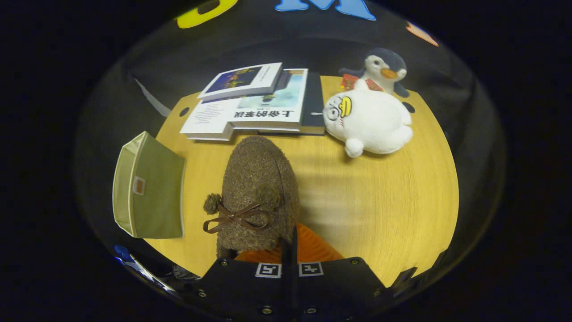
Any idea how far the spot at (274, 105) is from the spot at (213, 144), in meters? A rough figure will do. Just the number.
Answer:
0.22
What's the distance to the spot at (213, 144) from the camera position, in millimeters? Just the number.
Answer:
372
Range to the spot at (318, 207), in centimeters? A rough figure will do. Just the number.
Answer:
27
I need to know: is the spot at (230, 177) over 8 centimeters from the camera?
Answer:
yes
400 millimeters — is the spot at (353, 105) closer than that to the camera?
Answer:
yes
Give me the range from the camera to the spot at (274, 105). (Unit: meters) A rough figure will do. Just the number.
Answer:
0.29
